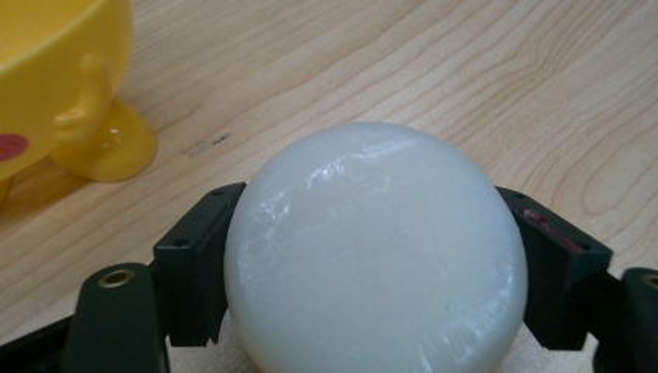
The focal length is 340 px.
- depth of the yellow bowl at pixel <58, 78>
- 8 cm from the camera.
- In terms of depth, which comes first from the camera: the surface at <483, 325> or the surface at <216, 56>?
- Closer: the surface at <483, 325>
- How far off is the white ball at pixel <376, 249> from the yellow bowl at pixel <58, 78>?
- I get 9 cm.
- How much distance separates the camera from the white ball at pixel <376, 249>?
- 7 cm from the camera.
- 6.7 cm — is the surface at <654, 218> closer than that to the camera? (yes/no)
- No.
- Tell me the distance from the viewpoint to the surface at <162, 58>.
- It's roughly 15 cm from the lens.
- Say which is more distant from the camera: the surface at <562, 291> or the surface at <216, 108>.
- The surface at <216, 108>.
